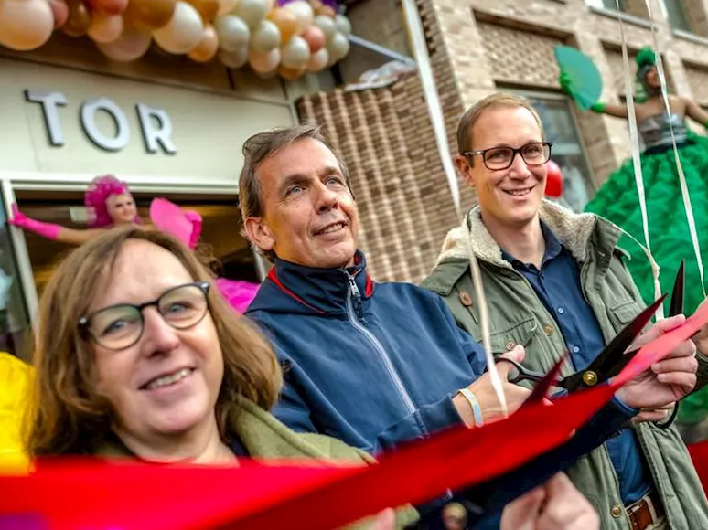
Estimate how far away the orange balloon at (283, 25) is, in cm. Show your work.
Edges: (275, 7), (291, 38)
True size ≈ 24.5 cm
Size in pixels = √((291 − 275)² + (38 − 7)²) = 35 px
Focal length ≈ 720 px
Distance from the camera = focal length × true size / size in pixels = 720 × 24.5 / 35 = 504.0 cm
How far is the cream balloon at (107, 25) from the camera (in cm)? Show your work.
Edges: (87, 28), (123, 28)
True size ≈ 20.2 cm
Size in pixels = 123 − 87 = 36 px
Distance from the camera = focal length × true size / size in pixels = 720 × 20.2 / 36 = 404.0 cm
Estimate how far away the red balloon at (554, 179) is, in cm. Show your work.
Edges: (554, 161), (551, 199)
True size ≈ 22.8 cm
Size in pixels = √((554 − 551)² + (199 − 161)²) = 38 px
Distance from the camera = focal length × true size / size in pixels = 720 × 22.8 / 38 = 432.0 cm
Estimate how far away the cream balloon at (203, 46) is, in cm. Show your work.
Edges: (214, 27), (191, 60)
True size ≈ 25.8 cm
Size in pixels = √((214 − 191)² + (60 − 27)²) = 40 px
Distance from the camera = focal length × true size / size in pixels = 720 × 25.8 / 40 = 464.4 cm
